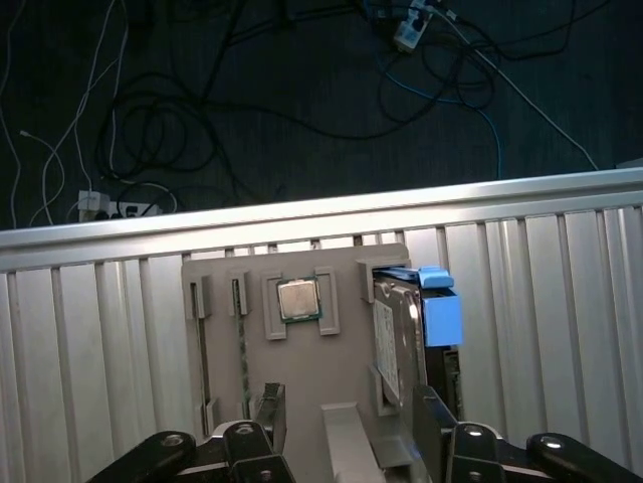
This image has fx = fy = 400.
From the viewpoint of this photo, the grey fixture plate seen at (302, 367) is 0.36 metres away.
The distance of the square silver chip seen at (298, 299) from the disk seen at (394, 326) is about 0.11 metres.
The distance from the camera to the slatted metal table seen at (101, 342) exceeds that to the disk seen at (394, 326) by 0.09 metres.
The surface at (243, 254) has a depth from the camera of 0.37 metres.
